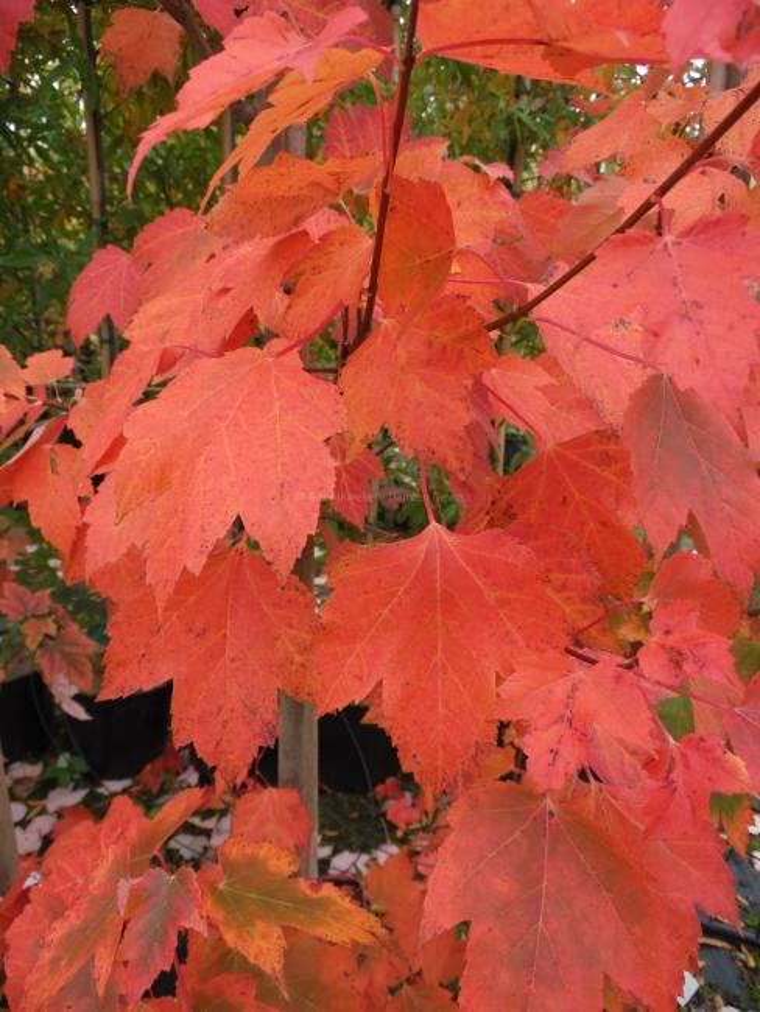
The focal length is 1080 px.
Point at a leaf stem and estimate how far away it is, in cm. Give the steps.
Position in the image: (425, 491)
Endpoints: (419, 456), (432, 522)
Span in the image = sqrt((432 - 419)^2 + (522 - 456)^2) = 67 px
Physical span ≈ 3.2 cm
Distance from the camera = focal length * physical span / span in the image = 1080 * 3.2 / 67 = 51.6 cm
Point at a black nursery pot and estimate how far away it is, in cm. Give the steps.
Position in the image: (346, 754)
Endpoints: (257, 762), (394, 751)
Span in the image = sqrt((394 - 257)^2 + (762 - 751)^2) = 137 px
Physical span ≈ 17.3 cm
Distance from the camera = focal length * physical span / span in the image = 1080 * 17.3 / 137 = 136.4 cm
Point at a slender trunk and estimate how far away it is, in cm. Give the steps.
Position in the image: (299, 712)
Endpoints: (293, 126), (306, 874)
Span in the image = sqrt((306 - 293)^2 + (874 - 126)^2) = 748 px
Physical span ≈ 48.7 cm
Distance from the camera = focal length * physical span / span in the image = 1080 * 48.7 / 748 = 70.3 cm
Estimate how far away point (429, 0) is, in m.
0.403
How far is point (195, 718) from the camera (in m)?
0.529
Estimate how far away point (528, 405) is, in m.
0.567
